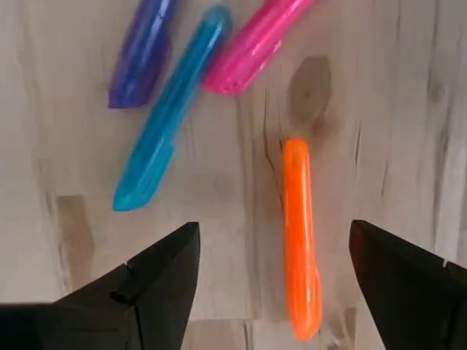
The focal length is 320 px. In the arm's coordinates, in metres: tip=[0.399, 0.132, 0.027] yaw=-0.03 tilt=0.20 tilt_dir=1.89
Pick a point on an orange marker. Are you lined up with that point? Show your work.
Orange marker: pixel (300, 268)
Going straight down, the gripper lands at: (278, 209)
Error right in the picture ≈ 0.010 m
Error up in the picture ≈ -0.023 m
Picture right, in the arm's axes = (cos(yaw), sin(yaw)) = (cos(-0.03), sin(-0.03)) = (1.000, -0.030)
Picture up, in the arm's axes = (-sin(yaw), cos(yaw)) = (0.030, 1.000)
Move = error right × picture right + error up × picture up = 0.010 × (1.000, -0.030) + (-0.023) × (0.030, 1.000) = (0.009, -0.023) m
Target = tip + move = (0.399, 0.132) + (0.009, -0.023) = (0.408, 0.109) m
Length of the move = √(0.009² + (-0.023)²) = 0.025 m
Lined up (within 0.02 m)? 0.025 ≥ 0.02, so no
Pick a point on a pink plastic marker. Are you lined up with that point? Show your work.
Pink plastic marker: pixel (244, 58)
Going straight down, the gripper lands at: (278, 209)
Error right in the picture ≈ -0.014 m
Error up in the picture ≈ 0.061 m
Picture right, in the arm's axes = (cos(yaw), sin(yaw)) = (cos(-0.03), sin(-0.03)) = (1.000, -0.030)
Picture up, in the arm's axes = (-sin(yaw), cos(yaw)) = (0.030, 1.000)
Move = error right × picture right + error up × picture up = -0.014 × (1.000, -0.030) + 0.061 × (0.030, 1.000) = (-0.012, 0.061) m
Target = tip + move = (0.399, 0.132) + (-0.012, 0.061) = (0.387, 0.193) m
Length of the move = √((-0.012)² + 0.061²) = 0.062 m
Lined up (within 0.02 m)? 0.062 ≥ 0.02, so no
